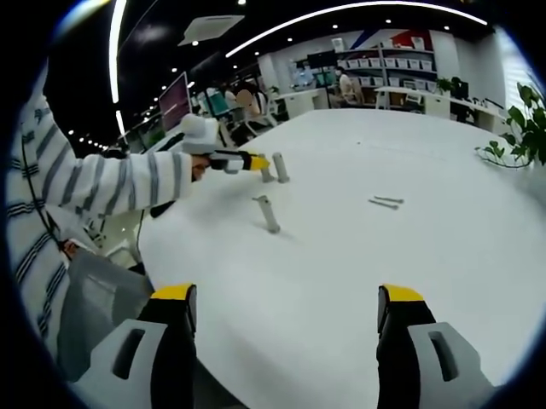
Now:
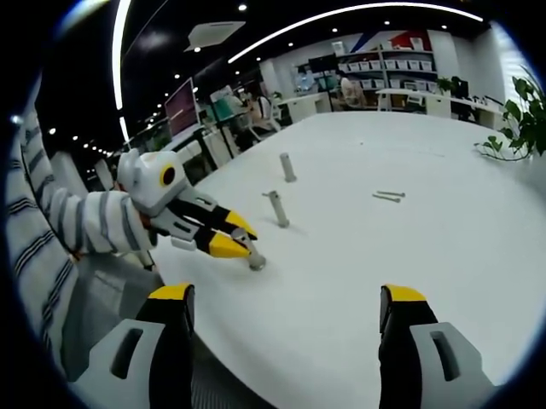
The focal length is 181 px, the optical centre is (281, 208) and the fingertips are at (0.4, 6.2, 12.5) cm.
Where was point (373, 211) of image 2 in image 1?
[369, 217]
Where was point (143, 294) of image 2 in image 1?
[134, 296]
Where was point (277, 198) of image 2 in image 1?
[267, 203]
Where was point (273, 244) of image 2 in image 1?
[263, 250]
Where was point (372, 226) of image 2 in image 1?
[367, 234]
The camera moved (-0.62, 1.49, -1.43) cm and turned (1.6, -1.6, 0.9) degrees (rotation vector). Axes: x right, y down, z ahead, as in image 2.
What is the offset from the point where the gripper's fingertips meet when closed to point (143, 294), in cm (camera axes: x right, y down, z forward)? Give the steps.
Same point in image 1: (134, 296)
Lens distortion: too large to triangulate
Depth by eye: about 20.6 cm
Right of the camera: about -22.5 cm
Down from the camera: about 14.1 cm
Offset = (right, down, depth) - fingertips = (-22.5, 14.1, 20.6) - (0.4, 6.2, 12.5) = (-22.9, 7.9, 8.1) cm
Between the fingers? no
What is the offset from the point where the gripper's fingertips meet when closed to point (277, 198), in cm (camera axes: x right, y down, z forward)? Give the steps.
Same point in image 1: (267, 203)
Lens distortion: small
Without the rotation = (267, 203) rotated by (-1.6, 1.6, -0.9) degrees = (272, 208)
Disparity in y = 208 - 198 = 10 px
Pixels from centre = 208 - 208 = 0 px
Depth = (focal length * move down - pixels from centre * move ahead) / disparity = (181 * 1.49 - 0 * (-1.43)) / 10 = (269.69 - 0) / 10 = 269.69 / 10 = 27.0 cm
Right of the camera = (x - centre x) * depth / focal length = (277 - 281) * 27.0 / 181 = -0.6 cm
Down from the camera = (y - centre y) * depth / focal length = (198 - 208) * 27.0 / 181 = -1.5 cm
Offset = (right, down, depth) - fingertips = (-0.6, -1.5, 27.0) - (0.4, 6.2, 12.5) = (-1.0, -7.7, 14.5) cm
Between the fingers? no
